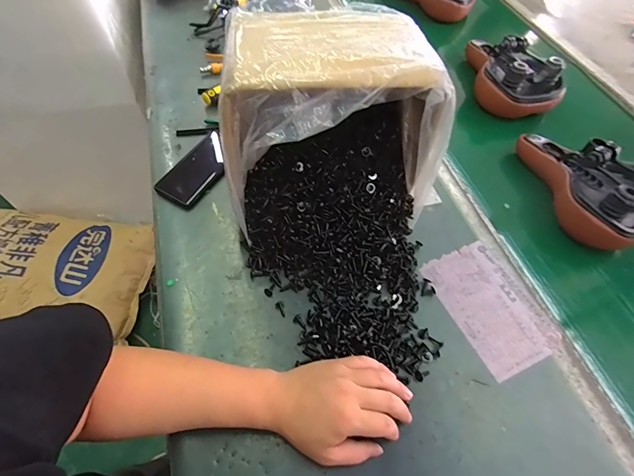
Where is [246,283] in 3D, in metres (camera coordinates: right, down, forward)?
(-0.102, 0.066, 0.525)

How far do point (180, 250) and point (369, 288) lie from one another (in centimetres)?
29.2

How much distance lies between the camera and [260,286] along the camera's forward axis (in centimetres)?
52.4

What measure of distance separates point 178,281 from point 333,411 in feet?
0.91

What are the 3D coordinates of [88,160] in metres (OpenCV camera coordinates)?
(-0.824, -0.278, 1.266)

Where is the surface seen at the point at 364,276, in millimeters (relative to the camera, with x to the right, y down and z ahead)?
(68, 55, 537)

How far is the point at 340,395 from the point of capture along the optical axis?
40.2 centimetres

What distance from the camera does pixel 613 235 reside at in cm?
60.0

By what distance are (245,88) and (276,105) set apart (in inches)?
1.45

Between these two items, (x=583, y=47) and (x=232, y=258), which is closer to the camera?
(x=232, y=258)

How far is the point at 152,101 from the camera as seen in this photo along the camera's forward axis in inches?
28.86

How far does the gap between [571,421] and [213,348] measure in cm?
45.2

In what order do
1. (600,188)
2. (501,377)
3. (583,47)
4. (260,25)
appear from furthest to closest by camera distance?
1. (583,47)
2. (600,188)
3. (501,377)
4. (260,25)

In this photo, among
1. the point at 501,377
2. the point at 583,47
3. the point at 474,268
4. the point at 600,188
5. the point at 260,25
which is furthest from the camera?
the point at 583,47

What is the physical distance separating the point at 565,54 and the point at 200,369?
3.829ft

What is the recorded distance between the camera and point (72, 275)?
1.04m

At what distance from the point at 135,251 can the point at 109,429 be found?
2.879 feet

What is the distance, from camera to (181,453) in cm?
40.4

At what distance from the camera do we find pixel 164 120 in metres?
0.70

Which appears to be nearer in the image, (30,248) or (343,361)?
(343,361)

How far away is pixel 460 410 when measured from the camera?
46.7 cm

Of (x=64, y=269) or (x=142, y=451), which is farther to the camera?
(x=64, y=269)

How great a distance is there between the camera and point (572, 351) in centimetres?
51.9
